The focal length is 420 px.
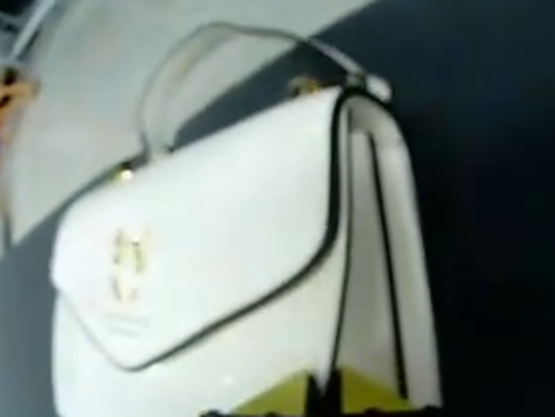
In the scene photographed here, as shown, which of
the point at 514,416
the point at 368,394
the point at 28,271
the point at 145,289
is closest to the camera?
the point at 368,394

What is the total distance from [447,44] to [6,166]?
11.632 feet

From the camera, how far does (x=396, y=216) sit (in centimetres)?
13.1

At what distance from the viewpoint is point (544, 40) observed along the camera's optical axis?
0.14 m

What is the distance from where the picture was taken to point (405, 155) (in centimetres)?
13.5

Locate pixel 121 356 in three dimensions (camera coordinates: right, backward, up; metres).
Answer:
(-0.078, -0.189, -0.072)

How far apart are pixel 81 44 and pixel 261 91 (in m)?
2.62

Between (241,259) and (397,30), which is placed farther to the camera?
(397,30)

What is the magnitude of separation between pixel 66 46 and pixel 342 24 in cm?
293.1

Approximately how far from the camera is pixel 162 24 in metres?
1.76

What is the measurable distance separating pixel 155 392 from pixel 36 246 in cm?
29.0

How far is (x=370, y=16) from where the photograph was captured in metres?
0.19

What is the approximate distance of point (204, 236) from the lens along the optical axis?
6.10 inches

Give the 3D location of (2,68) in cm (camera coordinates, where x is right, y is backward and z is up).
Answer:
(-251.6, -307.0, 125.0)

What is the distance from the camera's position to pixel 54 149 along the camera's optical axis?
89.44 inches

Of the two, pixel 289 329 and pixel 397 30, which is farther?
pixel 397 30

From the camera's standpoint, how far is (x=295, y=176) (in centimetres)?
13.1

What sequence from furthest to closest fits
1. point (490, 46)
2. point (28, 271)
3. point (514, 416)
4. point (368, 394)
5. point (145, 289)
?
point (28, 271) > point (145, 289) > point (490, 46) > point (514, 416) > point (368, 394)

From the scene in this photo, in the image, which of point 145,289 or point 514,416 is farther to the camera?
point 145,289

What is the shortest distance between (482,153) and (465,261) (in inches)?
1.69

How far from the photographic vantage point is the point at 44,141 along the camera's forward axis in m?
2.40

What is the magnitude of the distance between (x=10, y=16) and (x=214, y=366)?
4222mm

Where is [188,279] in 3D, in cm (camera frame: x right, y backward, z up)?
(-3.5, -15.9, -2.7)
